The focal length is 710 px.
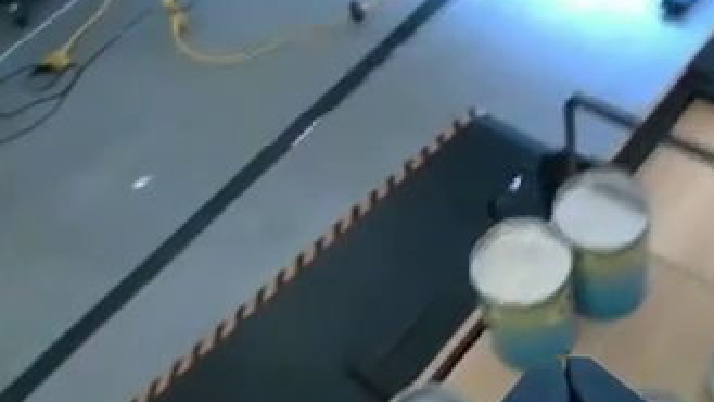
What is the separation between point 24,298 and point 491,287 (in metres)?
1.889

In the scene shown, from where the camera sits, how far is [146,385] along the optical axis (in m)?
1.748

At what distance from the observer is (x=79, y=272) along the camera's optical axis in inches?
81.43

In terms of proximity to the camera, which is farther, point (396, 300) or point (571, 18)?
point (571, 18)

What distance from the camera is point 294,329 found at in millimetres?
1685

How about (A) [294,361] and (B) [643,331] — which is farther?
(A) [294,361]

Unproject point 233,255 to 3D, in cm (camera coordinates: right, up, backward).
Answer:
(-31.4, -14.8, -194.2)

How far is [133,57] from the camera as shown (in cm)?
267.7

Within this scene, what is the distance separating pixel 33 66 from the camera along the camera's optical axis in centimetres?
280.1

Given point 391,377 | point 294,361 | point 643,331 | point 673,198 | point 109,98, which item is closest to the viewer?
point 643,331

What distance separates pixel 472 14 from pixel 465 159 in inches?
27.19

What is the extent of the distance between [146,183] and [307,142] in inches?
19.25

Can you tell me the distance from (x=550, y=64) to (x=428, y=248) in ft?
2.495

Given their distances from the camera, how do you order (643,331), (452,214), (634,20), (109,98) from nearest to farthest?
1. (643,331)
2. (452,214)
3. (634,20)
4. (109,98)

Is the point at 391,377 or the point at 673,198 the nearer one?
the point at 673,198

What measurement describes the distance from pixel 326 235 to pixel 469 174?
1.318 feet

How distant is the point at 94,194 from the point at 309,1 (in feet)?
3.239

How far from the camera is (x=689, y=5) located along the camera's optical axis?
2.080 metres

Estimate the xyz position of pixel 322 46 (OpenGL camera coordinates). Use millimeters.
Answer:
(-98, 501, -2429)

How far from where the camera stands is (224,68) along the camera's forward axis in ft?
8.186

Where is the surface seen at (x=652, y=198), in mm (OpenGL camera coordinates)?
(273, 3, -618)

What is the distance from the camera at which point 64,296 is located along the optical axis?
202.3 cm

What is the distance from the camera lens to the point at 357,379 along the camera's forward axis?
104.1 cm
